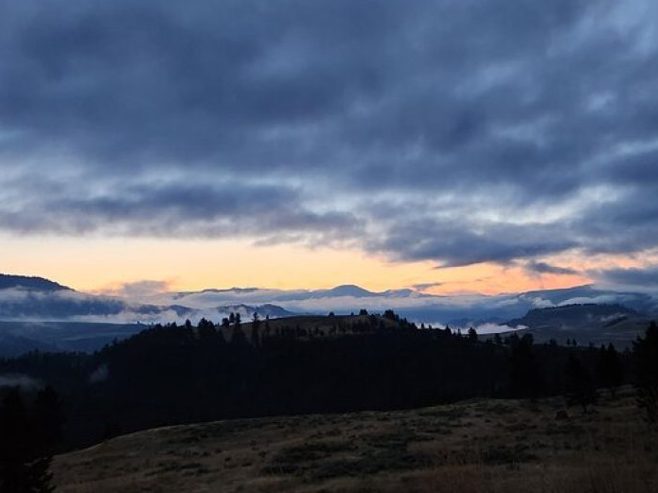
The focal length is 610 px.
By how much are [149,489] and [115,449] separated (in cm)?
3668

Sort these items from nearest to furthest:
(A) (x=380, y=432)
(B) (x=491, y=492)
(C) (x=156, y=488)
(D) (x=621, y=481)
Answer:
(D) (x=621, y=481)
(B) (x=491, y=492)
(C) (x=156, y=488)
(A) (x=380, y=432)

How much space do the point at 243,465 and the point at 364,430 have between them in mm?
19316

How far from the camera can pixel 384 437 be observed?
50.5m

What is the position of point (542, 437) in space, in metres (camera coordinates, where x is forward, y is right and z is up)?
(41.18, 14.49, -12.98)

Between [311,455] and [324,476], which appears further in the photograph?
[311,455]

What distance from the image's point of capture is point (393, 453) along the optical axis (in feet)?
126

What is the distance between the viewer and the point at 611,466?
748 centimetres

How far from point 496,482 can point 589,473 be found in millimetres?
7355

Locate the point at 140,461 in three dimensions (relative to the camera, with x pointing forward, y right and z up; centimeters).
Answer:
(5769, -1766, -2020)

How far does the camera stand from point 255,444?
59956 mm

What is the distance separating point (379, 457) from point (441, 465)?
30.1 meters

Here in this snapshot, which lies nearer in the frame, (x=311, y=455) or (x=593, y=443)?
(x=593, y=443)

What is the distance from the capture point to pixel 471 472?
7886 mm

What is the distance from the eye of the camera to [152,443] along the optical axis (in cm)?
6984

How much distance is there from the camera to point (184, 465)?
48.2 metres

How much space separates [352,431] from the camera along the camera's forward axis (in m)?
60.7

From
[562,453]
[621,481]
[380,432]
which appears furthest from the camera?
[380,432]

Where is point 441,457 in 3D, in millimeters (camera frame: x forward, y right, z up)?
(8350, 1543, -2895)

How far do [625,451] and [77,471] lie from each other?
56.6 metres

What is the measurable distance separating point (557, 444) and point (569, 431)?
30.5 ft

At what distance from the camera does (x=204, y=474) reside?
4098cm

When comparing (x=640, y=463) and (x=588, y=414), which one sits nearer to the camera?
(x=640, y=463)
